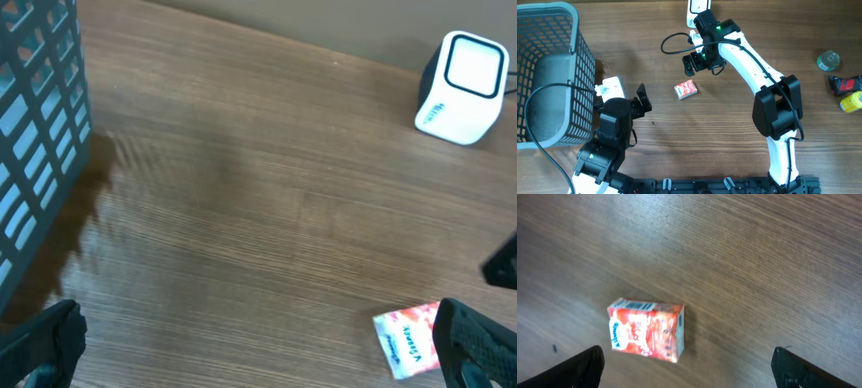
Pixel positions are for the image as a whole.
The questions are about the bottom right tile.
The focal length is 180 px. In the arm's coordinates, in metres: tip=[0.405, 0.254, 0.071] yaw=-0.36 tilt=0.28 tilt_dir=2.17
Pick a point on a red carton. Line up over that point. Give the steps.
Red carton: pixel (646, 328)
Spot straight below the gripper: (707, 304)
Gap right in the picture ≈ -0.052 m
Gap up in the picture ≈ -0.018 m
Picture right, in the arm's axes = (cos(yaw), sin(yaw)) = (cos(-0.36), sin(-0.36)) = (0.936, -0.352)
Picture up, in the arm's axes = (-sin(yaw), cos(yaw)) = (0.352, 0.936)
Move = gap right × picture right + gap up × picture up = -0.052 × (0.936, -0.352) + (-0.018) × (0.352, 0.936) = (-0.055, 0.001) m
New position = tip + move = (0.405, 0.254) + (-0.055, 0.001) = (0.350, 0.255) m
Length of the move = √((-0.055)² + 0.001²) = 0.055 m
Already lined up (within 0.02 m)? 0.055 ≥ 0.02, so no
